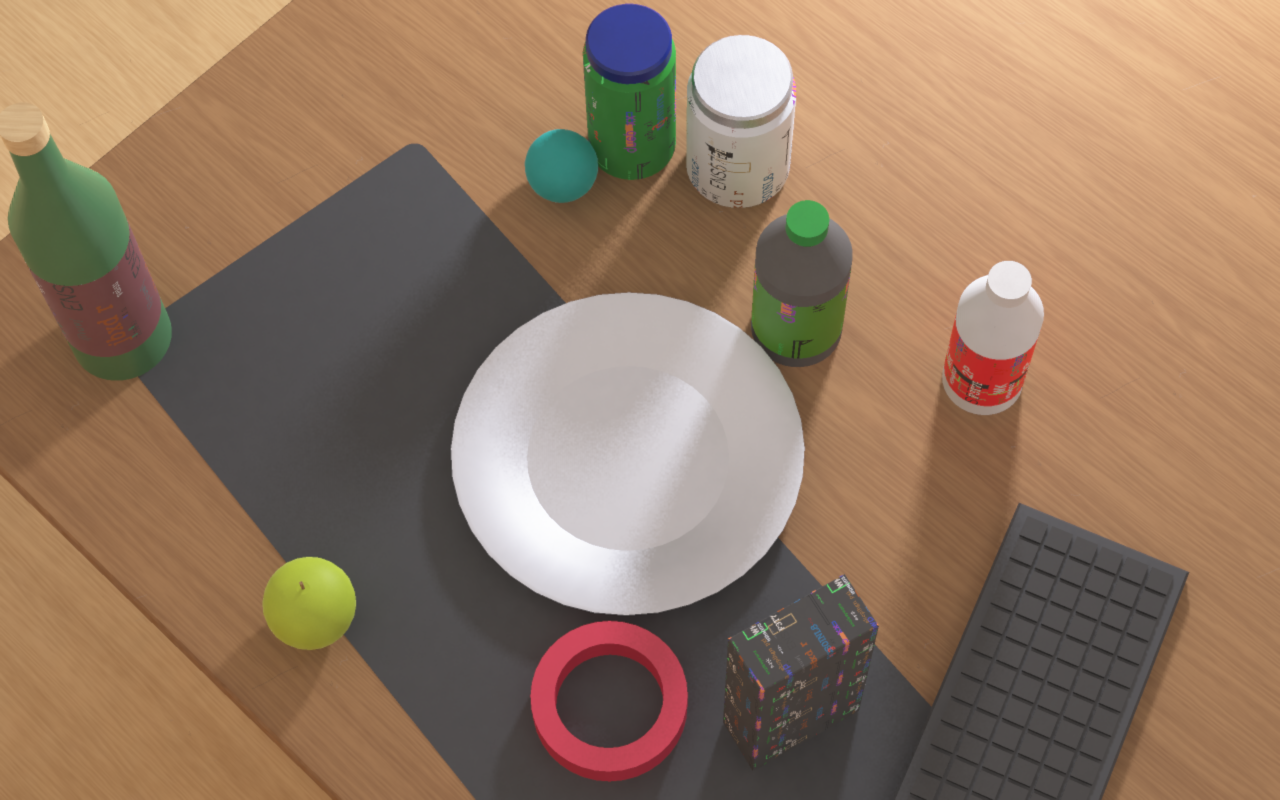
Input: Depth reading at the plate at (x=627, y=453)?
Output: 5.6 ft
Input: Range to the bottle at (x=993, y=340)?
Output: 5.3 ft
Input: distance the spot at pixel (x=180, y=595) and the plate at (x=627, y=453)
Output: 1.1 ft
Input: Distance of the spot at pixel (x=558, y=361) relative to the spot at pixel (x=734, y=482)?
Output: 0.5 ft
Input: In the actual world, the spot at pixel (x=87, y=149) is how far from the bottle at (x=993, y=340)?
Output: 4.2 ft
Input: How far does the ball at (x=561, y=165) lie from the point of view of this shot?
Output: 5.7 ft
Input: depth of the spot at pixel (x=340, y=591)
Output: 5.2 ft
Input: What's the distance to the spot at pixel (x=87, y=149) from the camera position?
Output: 8.3 ft
